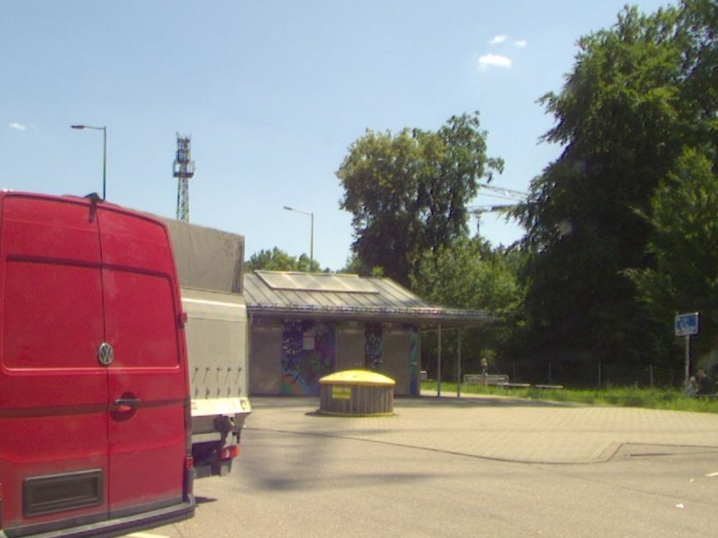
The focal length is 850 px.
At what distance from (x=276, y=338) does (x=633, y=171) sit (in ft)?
104

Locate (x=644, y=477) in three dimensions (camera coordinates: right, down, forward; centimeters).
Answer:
(372, 267, 1155)

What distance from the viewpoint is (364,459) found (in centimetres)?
1320

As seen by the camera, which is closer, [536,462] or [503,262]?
[536,462]

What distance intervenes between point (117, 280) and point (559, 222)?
48.6 metres

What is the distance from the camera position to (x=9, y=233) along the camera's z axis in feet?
15.9

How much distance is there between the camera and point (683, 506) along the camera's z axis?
9070mm

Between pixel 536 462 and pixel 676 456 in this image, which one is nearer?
pixel 536 462

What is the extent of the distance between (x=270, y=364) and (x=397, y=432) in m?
11.5

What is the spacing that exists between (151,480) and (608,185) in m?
52.5

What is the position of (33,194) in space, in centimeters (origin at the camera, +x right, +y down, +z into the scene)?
(-199, -44, 504)

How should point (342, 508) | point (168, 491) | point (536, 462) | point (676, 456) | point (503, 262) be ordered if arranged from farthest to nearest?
point (503, 262) > point (676, 456) > point (536, 462) > point (342, 508) > point (168, 491)

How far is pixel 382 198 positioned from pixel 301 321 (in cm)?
3601

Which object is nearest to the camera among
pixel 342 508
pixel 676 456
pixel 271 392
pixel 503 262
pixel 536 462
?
pixel 342 508

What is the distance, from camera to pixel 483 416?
2197cm

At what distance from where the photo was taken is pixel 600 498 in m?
9.67

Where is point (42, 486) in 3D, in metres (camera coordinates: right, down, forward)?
(-1.86, 1.23, 4.73)

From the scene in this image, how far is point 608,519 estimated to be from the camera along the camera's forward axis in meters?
8.34

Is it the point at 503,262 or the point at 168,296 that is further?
the point at 503,262

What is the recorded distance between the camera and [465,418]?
69.6 feet

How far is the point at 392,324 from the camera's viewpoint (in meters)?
30.7

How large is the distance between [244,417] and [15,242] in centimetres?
488

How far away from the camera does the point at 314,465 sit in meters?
12.4
